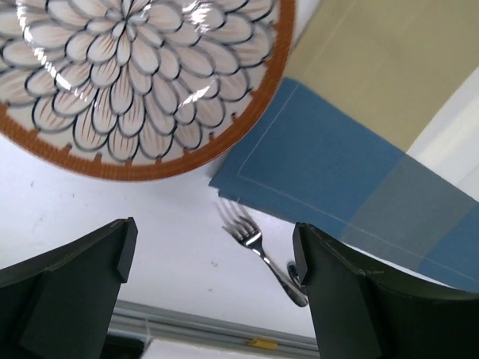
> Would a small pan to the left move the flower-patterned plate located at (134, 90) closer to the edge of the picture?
no
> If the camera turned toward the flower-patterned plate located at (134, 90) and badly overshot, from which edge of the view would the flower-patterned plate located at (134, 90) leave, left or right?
right
